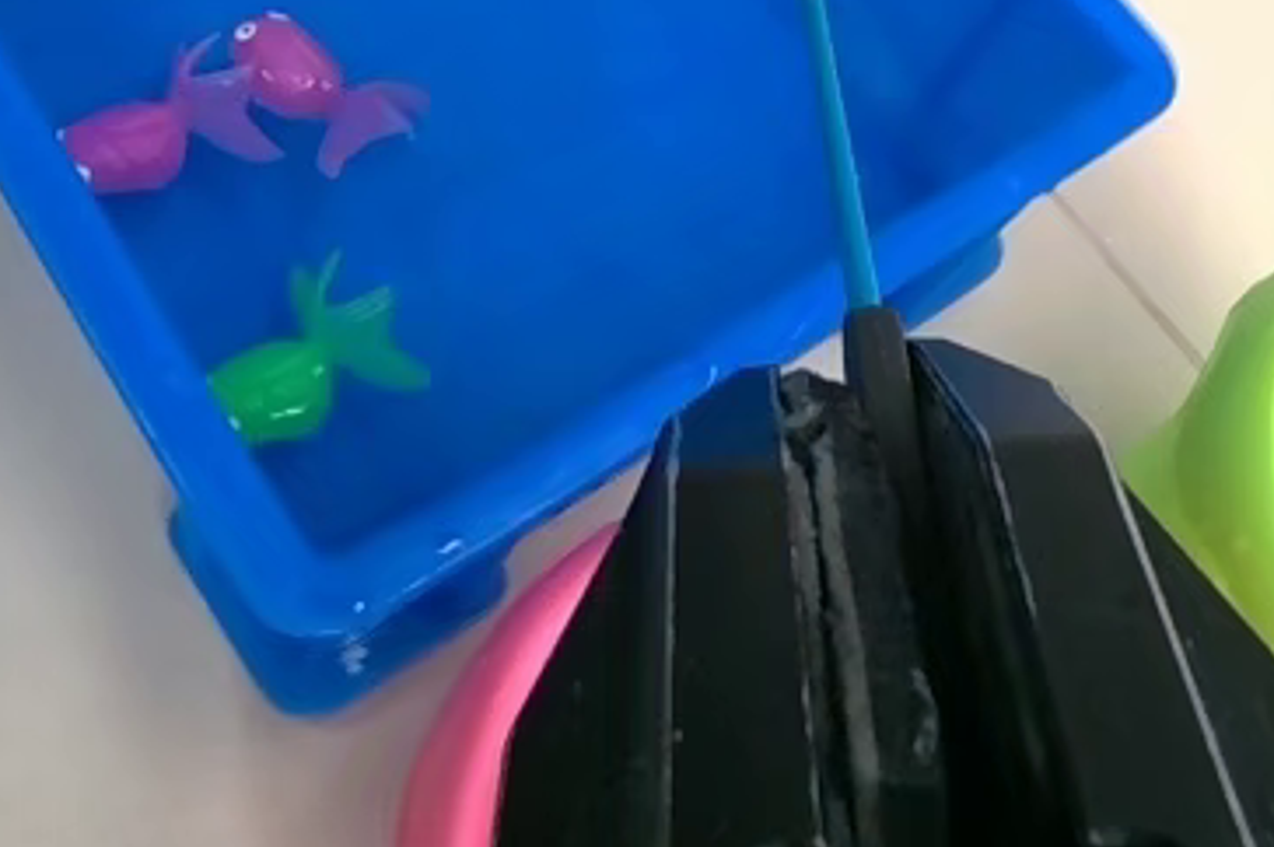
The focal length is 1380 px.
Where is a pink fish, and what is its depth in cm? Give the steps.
Location: (295, 75)
Endpoints: (234, 53), (380, 136)
Apparent span = √((380 - 234)² + (136 - 53)²) = 168 px
Physical span ≈ 3.2 cm
Depth = focal length · physical span / apparent span = 1380 · 3.2 / 168 = 26.3 cm
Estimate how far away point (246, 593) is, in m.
0.180
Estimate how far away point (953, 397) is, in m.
0.080
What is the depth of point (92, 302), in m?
0.192
